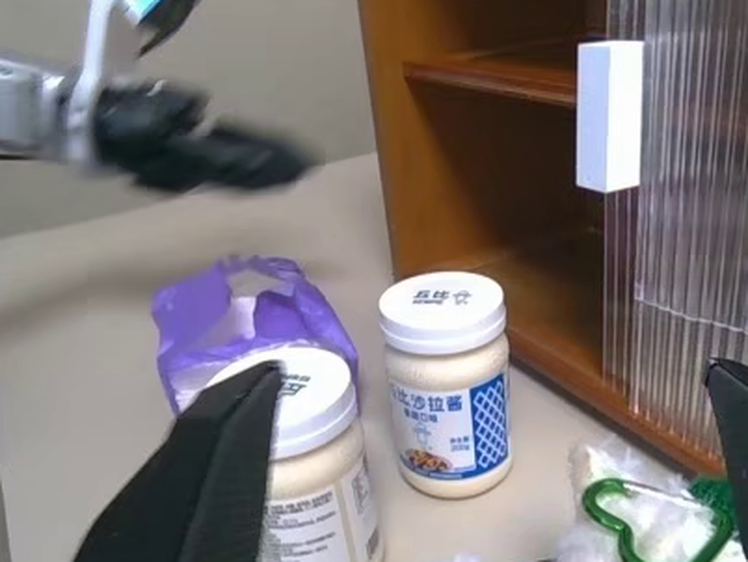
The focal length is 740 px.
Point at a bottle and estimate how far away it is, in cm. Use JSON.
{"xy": [441, 321], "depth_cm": 29.5}
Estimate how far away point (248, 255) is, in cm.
59.3
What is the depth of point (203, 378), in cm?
34.3
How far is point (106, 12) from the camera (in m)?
0.383
